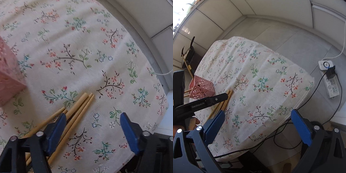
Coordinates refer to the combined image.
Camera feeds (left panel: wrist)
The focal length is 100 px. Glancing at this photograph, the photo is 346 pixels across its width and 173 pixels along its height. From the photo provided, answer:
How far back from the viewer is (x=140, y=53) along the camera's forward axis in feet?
0.638

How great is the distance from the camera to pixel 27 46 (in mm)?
141

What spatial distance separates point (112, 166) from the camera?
0.448ft

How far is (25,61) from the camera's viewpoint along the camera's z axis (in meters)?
0.137

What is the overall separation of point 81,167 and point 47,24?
275 mm

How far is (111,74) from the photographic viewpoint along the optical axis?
0.167m

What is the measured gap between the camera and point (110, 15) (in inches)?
7.73

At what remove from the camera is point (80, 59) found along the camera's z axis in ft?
0.522

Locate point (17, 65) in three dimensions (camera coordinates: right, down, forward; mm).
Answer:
(-111, -34, 125)

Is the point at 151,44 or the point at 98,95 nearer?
the point at 98,95

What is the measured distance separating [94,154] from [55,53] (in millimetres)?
182

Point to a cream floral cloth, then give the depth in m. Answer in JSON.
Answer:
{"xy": [78, 34], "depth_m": 0.166}

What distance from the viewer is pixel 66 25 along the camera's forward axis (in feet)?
0.537

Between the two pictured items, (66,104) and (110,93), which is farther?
(110,93)

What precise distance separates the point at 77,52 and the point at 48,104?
0.319ft

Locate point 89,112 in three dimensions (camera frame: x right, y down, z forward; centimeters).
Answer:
(0.4, 4.0, 14.8)

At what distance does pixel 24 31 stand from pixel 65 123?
187 millimetres

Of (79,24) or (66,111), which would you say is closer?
(66,111)
